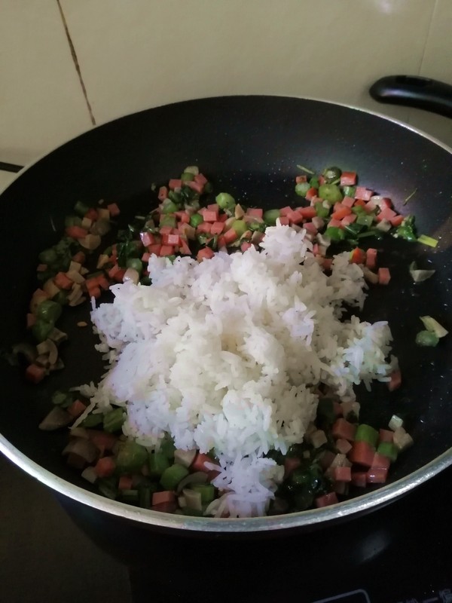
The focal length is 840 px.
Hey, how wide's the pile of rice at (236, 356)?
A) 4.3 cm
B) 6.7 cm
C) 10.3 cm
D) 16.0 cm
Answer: D) 16.0 cm
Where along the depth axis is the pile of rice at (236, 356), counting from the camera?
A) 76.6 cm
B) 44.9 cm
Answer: B) 44.9 cm
